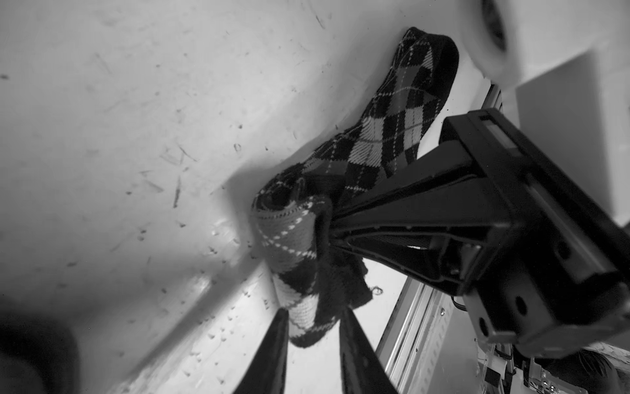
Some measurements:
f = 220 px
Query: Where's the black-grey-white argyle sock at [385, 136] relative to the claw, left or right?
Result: right
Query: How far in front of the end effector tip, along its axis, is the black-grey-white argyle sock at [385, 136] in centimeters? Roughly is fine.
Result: 10 cm
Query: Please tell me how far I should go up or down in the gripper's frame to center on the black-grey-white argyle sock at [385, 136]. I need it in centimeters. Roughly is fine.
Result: up: 5 cm
